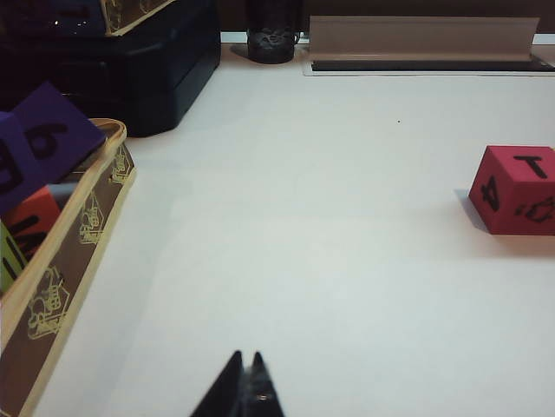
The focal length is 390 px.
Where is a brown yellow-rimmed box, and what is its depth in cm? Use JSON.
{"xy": [65, 268], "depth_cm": 23.9}
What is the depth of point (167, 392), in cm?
20.7
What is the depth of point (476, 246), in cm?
29.4
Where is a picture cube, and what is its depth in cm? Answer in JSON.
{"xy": [515, 189], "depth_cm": 27.9}
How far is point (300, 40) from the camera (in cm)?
69.5
